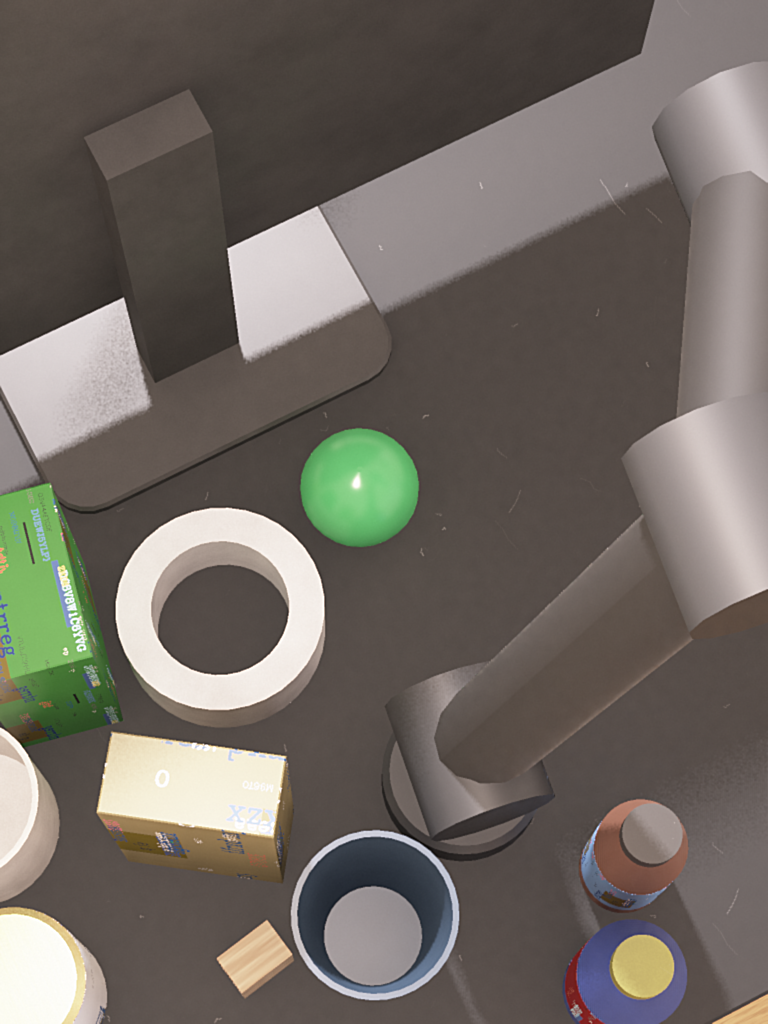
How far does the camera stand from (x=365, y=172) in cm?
123.6

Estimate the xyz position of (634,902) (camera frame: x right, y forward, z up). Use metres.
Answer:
(0.132, 1.168, -0.206)

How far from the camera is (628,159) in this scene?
134.7 cm

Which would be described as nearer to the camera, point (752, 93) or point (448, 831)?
point (752, 93)

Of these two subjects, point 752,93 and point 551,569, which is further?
point 551,569

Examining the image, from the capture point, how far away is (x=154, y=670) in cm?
120.0

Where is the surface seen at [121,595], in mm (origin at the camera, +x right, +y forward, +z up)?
(-144, 1212, -46)

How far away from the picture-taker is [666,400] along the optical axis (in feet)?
4.27

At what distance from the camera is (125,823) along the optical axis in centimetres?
108.2

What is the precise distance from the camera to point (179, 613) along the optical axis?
125.9 centimetres

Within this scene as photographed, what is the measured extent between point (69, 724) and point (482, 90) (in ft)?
1.36

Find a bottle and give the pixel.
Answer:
(625, 976)

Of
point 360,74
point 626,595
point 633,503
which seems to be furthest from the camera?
point 633,503

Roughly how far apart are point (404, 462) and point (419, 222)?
7.05 inches

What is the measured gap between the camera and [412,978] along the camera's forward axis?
113.6 centimetres

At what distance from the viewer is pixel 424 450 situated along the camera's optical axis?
129.0 centimetres

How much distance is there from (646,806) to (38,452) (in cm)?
41.5

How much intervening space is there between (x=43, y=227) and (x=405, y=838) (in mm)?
357
